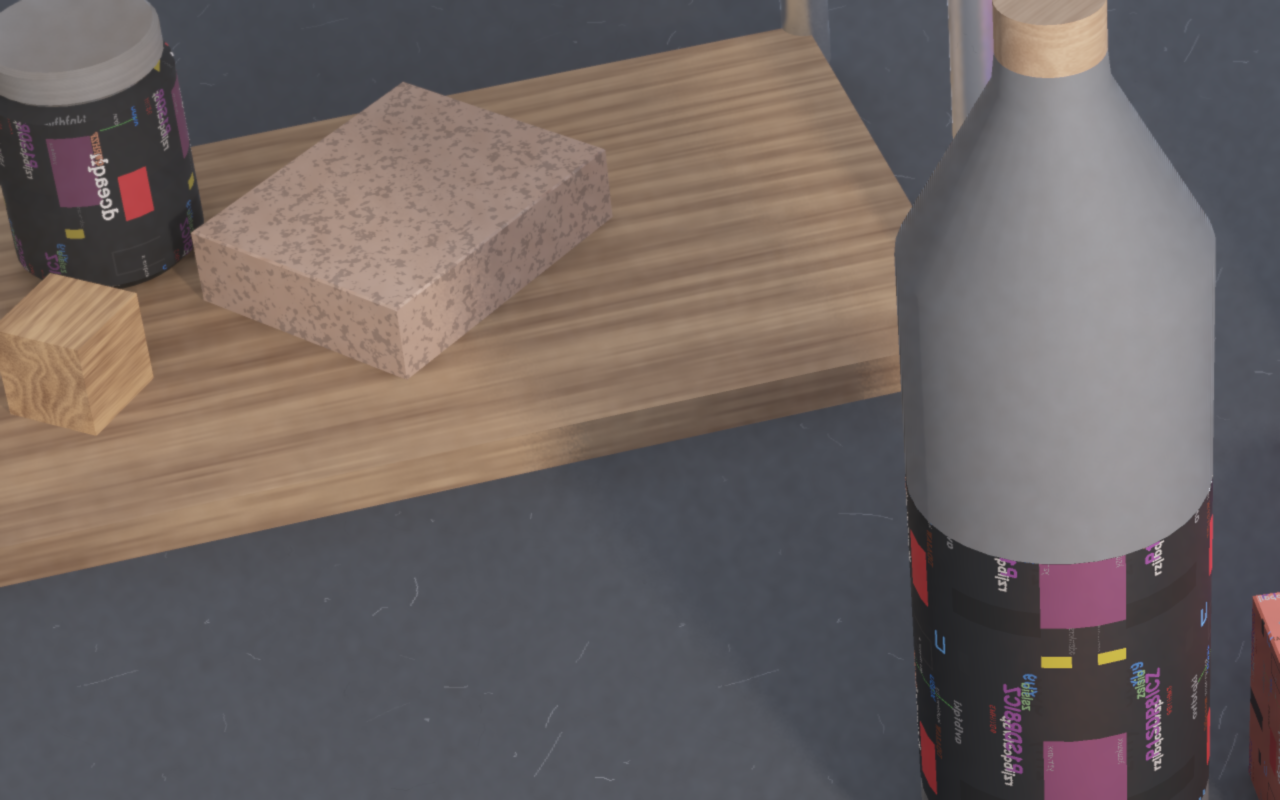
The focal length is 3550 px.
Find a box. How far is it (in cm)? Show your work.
Position in the image: (403, 228)
Edge pixels: (271, 326), (545, 130)
Apparent size = sqrt((545 - 271)**2 + (326 - 130)**2) = 337 px
Actual size ~ 13.5 cm
Depth = focal length * actual size / apparent size = 3550 * 13.5 / 337 = 142.2 cm
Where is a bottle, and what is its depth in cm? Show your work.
Position in the image: (1058, 436)
Edge pixels: (902, 400), (1213, 400)
Apparent size = 1213 - 902 = 311 px
Actual size ~ 8.6 cm
Depth = focal length * actual size / apparent size = 3550 * 8.6 / 311 = 98.2 cm
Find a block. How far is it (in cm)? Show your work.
Position in the image: (73, 354)
Edge pixels: (59, 426), (92, 283)
Apparent size = sqrt((92 - 59)**2 + (426 - 283)**2) = 147 px
Actual size ~ 5.4 cm
Depth = focal length * actual size / apparent size = 3550 * 5.4 / 147 = 130.4 cm
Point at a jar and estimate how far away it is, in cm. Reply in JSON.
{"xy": [94, 142], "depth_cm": 134.4}
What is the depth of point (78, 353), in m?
1.291
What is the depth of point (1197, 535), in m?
1.007
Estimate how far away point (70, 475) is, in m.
1.294
